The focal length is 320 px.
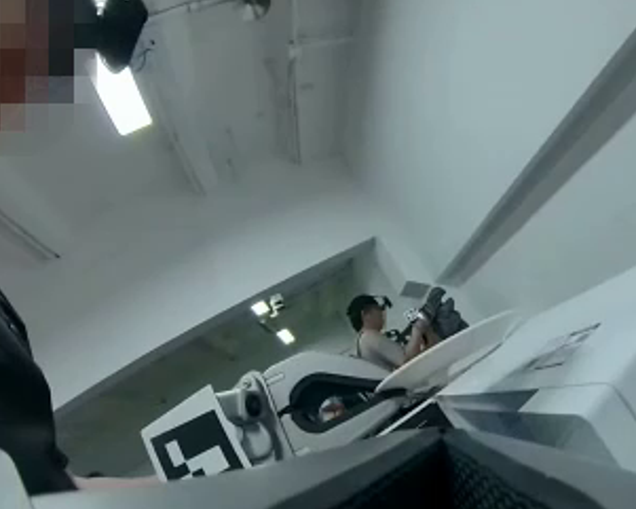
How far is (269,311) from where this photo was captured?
202.27 inches

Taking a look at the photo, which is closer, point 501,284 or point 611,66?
point 611,66

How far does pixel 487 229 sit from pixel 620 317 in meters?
1.827

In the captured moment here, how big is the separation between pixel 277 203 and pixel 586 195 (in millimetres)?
2520

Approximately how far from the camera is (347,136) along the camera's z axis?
114.54 inches

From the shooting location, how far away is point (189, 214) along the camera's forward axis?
10.010 ft

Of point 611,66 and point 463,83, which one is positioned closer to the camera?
point 611,66

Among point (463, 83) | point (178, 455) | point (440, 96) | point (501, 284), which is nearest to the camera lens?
point (178, 455)

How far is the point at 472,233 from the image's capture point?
1794 mm

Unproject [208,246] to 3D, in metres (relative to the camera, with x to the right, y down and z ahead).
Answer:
(-0.945, -0.076, 2.921)

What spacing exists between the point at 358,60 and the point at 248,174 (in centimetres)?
149.9

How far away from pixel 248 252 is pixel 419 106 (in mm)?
1817

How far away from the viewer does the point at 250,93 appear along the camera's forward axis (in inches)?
100.58

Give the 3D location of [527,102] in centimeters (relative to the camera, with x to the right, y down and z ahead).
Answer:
(78.9, -65.4, 104.5)

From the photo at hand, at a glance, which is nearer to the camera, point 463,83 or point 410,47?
point 463,83

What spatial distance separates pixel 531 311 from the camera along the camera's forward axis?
173.6 centimetres

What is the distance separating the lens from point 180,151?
2.645 meters

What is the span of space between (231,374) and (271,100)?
4.343 meters

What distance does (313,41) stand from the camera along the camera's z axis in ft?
6.690

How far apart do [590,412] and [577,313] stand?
25.7 cm

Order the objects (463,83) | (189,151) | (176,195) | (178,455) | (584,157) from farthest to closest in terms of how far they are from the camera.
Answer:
(176,195) → (189,151) → (463,83) → (584,157) → (178,455)

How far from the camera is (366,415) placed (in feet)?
0.790

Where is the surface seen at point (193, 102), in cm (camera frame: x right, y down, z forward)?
(-93.7, -105.9, 232.0)
